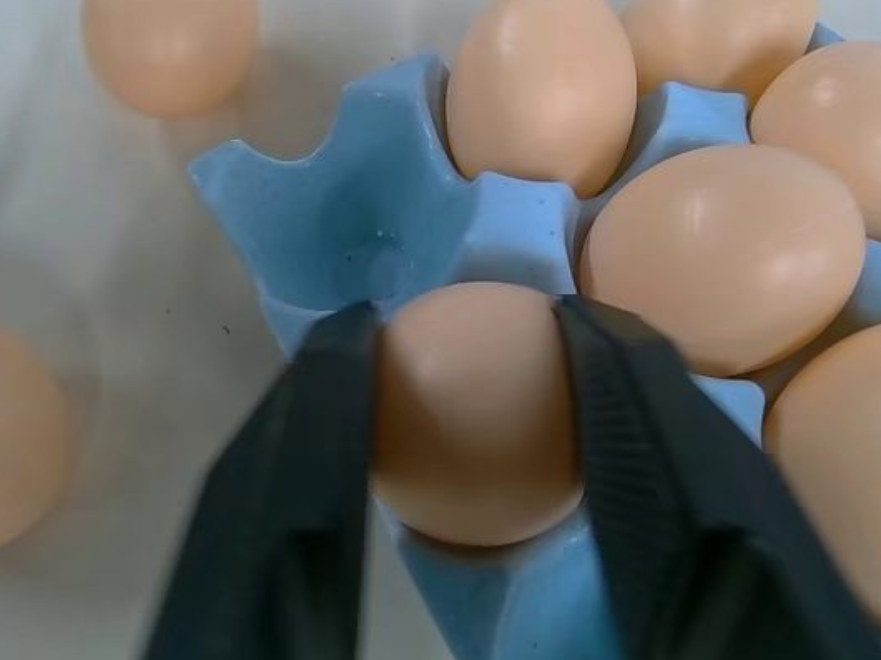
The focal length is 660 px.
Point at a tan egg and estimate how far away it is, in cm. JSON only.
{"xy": [541, 88], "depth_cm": 12.4}
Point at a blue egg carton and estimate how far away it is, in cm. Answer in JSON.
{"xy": [374, 218], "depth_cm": 14.8}
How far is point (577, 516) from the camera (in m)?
0.090
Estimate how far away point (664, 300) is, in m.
0.106
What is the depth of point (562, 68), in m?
0.124
